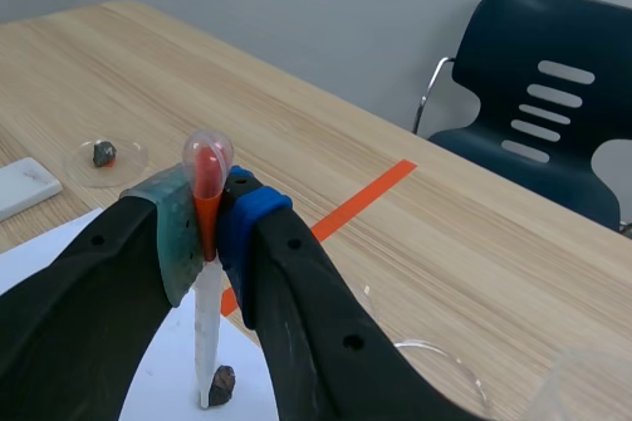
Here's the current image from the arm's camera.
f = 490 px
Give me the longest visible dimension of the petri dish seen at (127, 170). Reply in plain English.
90 millimetres end to end.
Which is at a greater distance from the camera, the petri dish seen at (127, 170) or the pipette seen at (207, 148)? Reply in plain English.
The petri dish.
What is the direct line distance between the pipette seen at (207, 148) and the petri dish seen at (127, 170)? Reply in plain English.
I'd say 467 millimetres.
